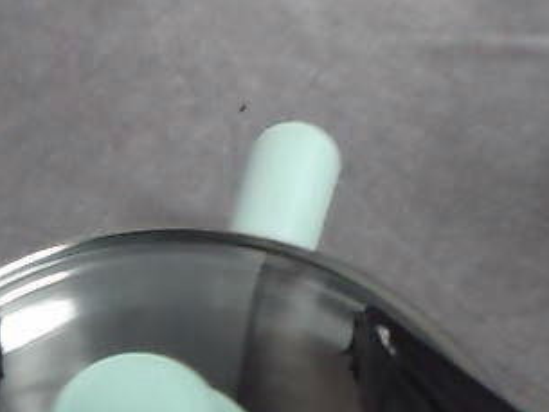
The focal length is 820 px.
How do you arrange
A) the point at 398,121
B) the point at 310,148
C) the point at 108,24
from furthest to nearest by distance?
1. the point at 108,24
2. the point at 398,121
3. the point at 310,148

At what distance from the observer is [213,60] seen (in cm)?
51.7

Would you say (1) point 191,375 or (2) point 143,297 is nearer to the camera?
(1) point 191,375

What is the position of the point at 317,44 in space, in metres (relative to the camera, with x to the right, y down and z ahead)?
(0.028, -0.105, 0.531)

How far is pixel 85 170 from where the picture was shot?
44.6 cm

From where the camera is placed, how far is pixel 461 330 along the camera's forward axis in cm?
38.0

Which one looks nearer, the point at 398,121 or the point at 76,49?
the point at 398,121

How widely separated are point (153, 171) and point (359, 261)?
0.401 ft

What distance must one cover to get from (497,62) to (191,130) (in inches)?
7.68

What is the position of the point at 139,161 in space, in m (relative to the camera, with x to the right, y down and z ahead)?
(-0.075, -0.025, 0.451)

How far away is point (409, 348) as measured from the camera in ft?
0.356

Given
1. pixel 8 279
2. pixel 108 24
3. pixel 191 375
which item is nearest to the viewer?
pixel 191 375

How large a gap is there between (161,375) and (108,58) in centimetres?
39.9

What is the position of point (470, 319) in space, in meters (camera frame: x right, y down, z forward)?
(0.086, 0.050, 0.384)

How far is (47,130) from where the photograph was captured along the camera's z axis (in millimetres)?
469

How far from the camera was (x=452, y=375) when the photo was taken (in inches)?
4.00

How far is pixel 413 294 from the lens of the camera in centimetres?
39.3

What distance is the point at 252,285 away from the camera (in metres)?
0.224

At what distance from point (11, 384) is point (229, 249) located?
0.068m

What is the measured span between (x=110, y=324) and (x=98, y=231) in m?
0.195

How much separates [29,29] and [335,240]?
0.273 m

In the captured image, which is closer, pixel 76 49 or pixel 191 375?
pixel 191 375

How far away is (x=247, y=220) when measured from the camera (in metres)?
0.255
